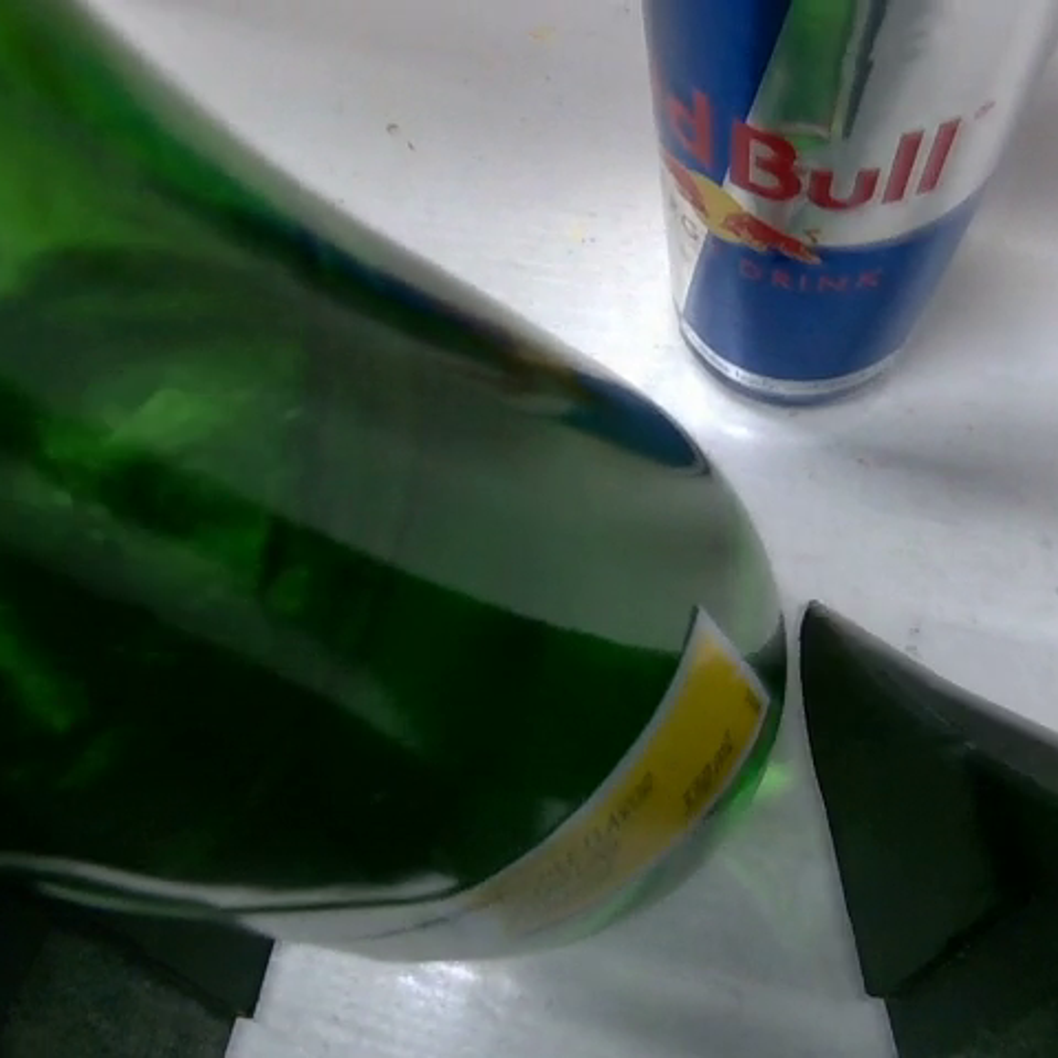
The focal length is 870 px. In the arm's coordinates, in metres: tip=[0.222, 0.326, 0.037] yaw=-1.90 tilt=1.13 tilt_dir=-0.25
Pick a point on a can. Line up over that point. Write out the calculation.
Can: pixel (834, 131)
Spot straight below the gripper: (597, 649)
Gap right in the picture ≈ 0.043 m
Gap up in the picture ≈ 0.051 m
Picture right, in the arm's axes = (cos(yaw), sin(yaw)) = (cos(-1.90), sin(-1.90)) = (-0.323, -0.946)
Picture up, in the arm's axes = (-sin(yaw), cos(yaw)) = (0.946, -0.323)
Move = gap right × picture right + gap up × picture up = 0.043 × (-0.323, -0.946) + 0.051 × (0.946, -0.323) = (0.034, -0.057) m
New position = tip + move = (0.222, 0.326) + (0.034, -0.057) = (0.256, 0.269) m
Distance to move = √(0.034² + (-0.057)²) = 0.066 m
Lined up before the move (within 0.02 m)? 0.066 ≥ 0.02, so no
